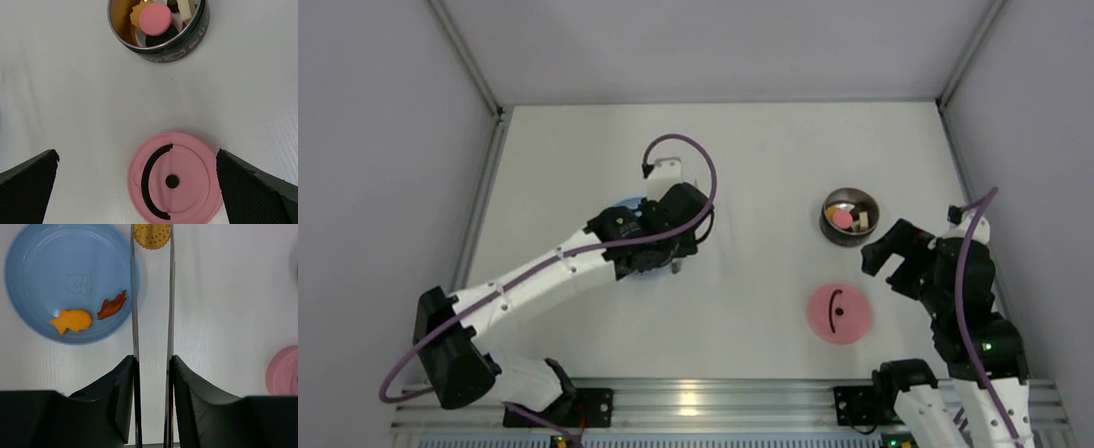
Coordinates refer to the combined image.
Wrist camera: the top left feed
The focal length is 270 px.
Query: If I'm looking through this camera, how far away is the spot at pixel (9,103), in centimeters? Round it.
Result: Its depth is about 47 cm.
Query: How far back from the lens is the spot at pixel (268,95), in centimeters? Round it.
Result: Estimated at 31 cm.
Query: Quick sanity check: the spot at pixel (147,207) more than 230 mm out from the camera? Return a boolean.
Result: True
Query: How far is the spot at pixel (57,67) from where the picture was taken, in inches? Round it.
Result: Estimated at 17 in.
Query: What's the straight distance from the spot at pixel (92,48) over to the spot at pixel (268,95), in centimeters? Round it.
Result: roughly 26 cm
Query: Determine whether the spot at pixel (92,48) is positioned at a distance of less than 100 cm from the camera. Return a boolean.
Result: True
